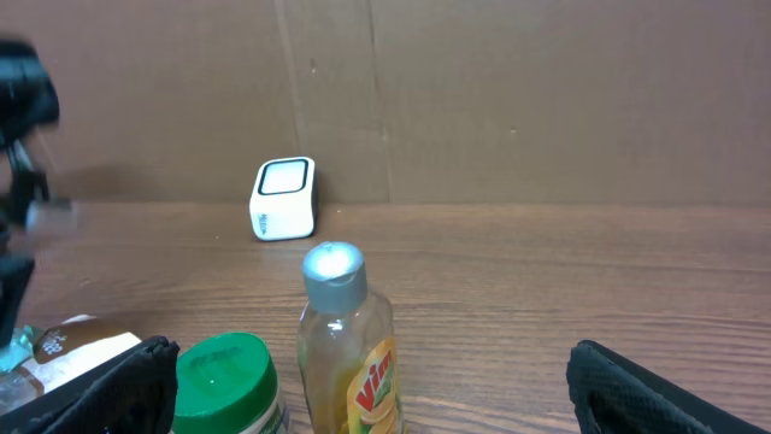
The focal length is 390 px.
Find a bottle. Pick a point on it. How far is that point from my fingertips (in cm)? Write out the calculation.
Where the fingertips would meet: at (381, 358), depth ≈ 9.5 cm
Bottle: at (346, 344), depth ≈ 19.1 cm
Ahead = object depth − fingertip depth = 19.1 − 9.5 = 9.6 cm
Right of the fingertips ≈ -1.7 cm
Down from the fingertips ≈ 2.8 cm
Total distance = √(ahead² + right² + down²) = √(9.6² + (-1.7)² + 2.8²) = 10.1 cm
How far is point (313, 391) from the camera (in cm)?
20.0
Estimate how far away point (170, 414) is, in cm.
9.3
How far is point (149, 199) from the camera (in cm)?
81.1
